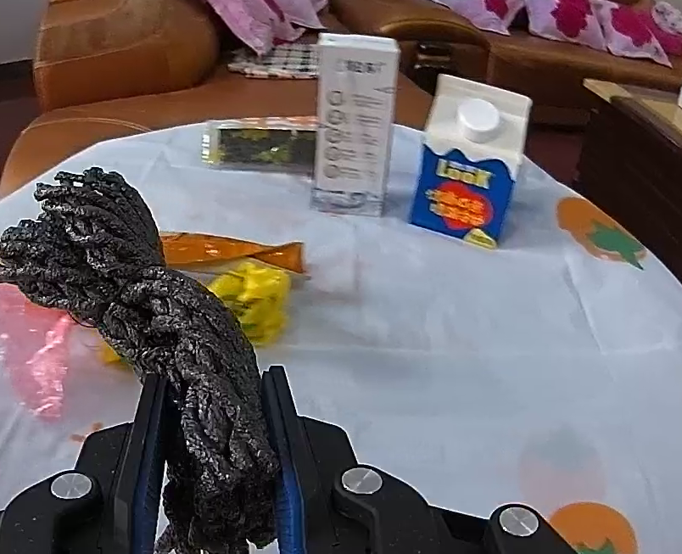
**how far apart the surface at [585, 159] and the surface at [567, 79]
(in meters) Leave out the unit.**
0.623

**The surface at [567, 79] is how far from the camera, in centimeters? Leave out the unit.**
199.2

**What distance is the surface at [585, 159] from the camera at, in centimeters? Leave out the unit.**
158.7

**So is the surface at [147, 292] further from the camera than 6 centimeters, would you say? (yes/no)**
Yes

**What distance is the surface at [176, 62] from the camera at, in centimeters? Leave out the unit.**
115.3

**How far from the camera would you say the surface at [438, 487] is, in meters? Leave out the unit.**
0.234

